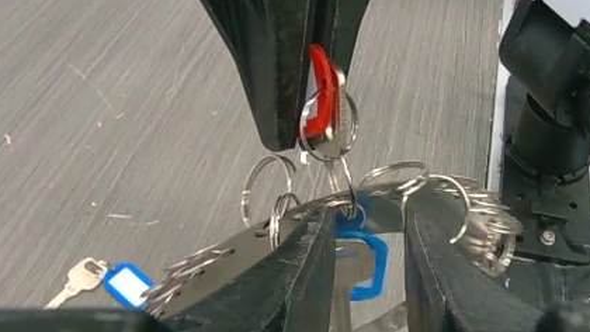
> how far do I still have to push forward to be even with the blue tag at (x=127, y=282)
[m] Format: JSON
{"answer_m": 0.088}
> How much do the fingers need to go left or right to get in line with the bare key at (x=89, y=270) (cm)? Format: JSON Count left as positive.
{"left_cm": 19.5}
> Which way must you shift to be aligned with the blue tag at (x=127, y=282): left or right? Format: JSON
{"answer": "left"}
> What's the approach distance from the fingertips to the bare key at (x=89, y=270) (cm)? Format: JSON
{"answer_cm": 9.7}
